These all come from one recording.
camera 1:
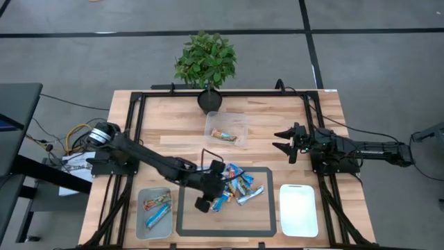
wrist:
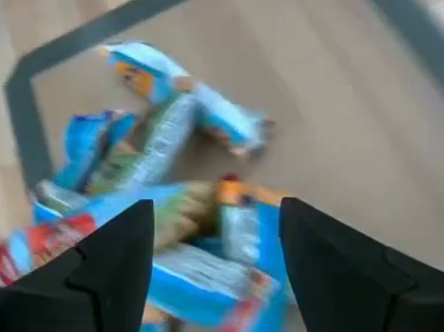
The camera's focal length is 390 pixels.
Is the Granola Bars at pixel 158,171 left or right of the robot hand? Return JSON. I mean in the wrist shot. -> {"value": "left"}
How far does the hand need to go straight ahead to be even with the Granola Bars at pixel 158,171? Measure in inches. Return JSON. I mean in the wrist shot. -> {"value_in": 3.9}
